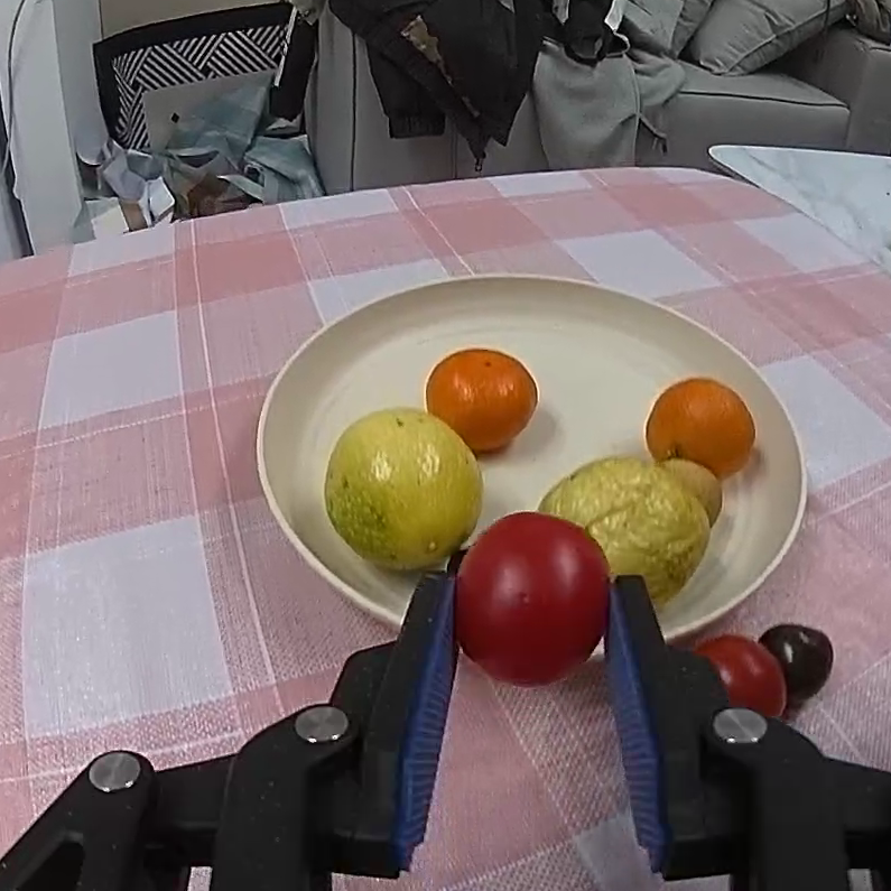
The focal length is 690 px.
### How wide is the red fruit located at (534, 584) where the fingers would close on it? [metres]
~0.026 metres

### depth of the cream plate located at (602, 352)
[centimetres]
~30.9 centimetres

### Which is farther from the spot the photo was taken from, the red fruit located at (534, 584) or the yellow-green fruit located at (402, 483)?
The yellow-green fruit

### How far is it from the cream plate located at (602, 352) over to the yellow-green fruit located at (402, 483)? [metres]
~0.146 metres

